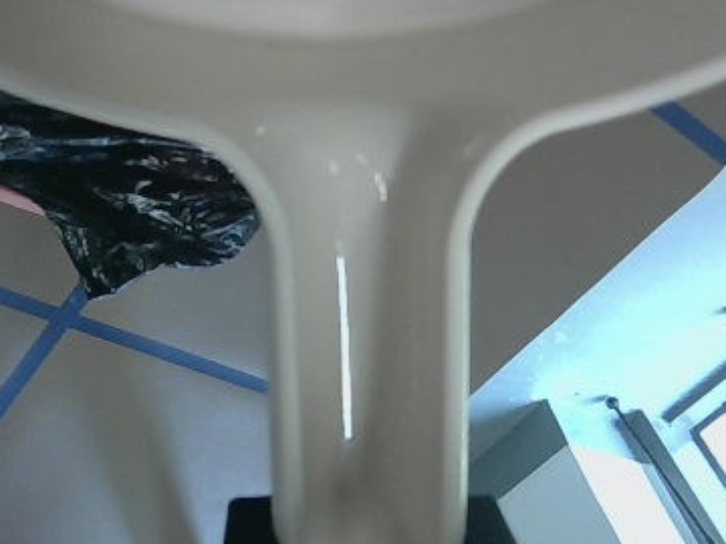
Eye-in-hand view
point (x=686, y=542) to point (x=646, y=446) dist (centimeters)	20
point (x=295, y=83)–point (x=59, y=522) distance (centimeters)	45
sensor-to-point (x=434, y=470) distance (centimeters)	14
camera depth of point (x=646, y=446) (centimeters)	182
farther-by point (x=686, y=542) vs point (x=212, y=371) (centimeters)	121
